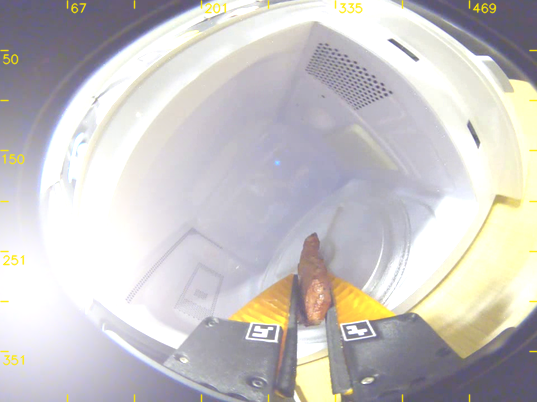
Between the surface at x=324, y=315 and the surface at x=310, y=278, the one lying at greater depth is the surface at x=310, y=278.
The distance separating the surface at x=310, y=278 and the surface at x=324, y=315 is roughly 34 millimeters.
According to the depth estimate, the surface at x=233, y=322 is 67 millimeters from the camera.
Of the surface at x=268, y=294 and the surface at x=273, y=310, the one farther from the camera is the surface at x=268, y=294.
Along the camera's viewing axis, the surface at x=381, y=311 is 66 millimeters out.
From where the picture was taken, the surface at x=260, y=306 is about 90 millimeters away.
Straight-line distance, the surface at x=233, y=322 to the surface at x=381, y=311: 80 millimeters.
